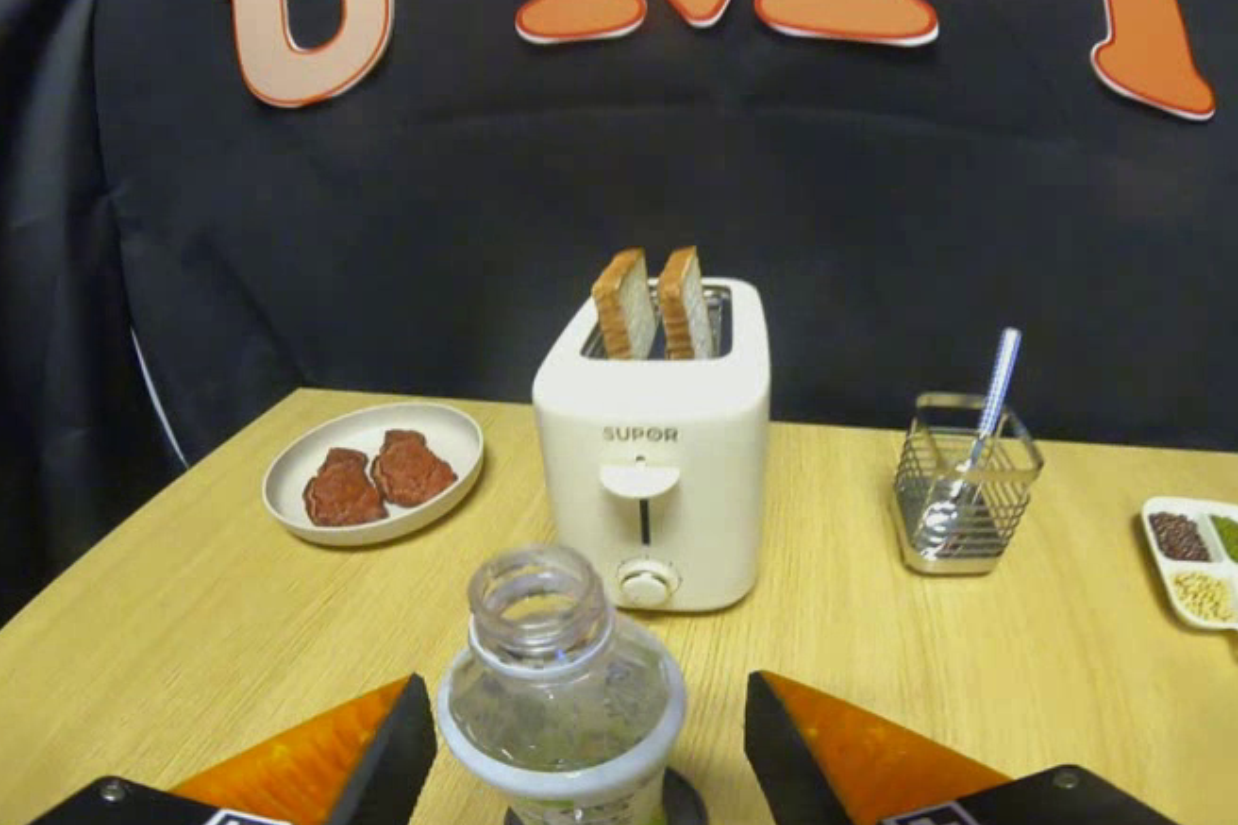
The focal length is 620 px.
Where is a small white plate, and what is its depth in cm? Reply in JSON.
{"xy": [444, 423], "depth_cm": 55.5}
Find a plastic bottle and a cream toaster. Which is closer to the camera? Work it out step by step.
Plastic bottle: at (561, 691), depth ≈ 12.6 cm
Cream toaster: at (653, 423), depth ≈ 28.0 cm
Depths: 12.6 < 28.0
Answer: plastic bottle
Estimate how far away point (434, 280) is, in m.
0.63
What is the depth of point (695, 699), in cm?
28.6
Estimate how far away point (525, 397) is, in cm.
67.8
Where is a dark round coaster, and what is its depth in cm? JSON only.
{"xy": [687, 814], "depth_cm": 22.1}
